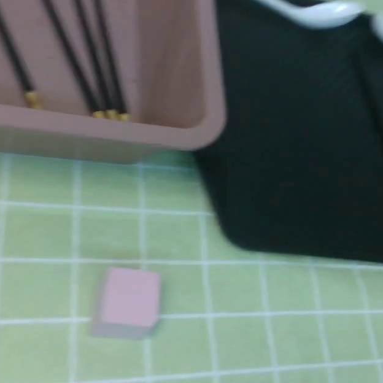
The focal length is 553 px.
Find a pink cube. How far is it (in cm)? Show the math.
Location: (128, 300)
Edge pixels: (123, 337), (131, 269)
Apparent size = √((131 − 123)² + (337 − 269)²) = 68 px
Actual size ≈ 4.3 cm
Depth = focal length × actual size ÷ apparent size = 553 × 4.3 ÷ 68 = 35.0 cm
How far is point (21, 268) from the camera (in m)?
0.353
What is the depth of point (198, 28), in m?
0.407
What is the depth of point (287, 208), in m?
0.479
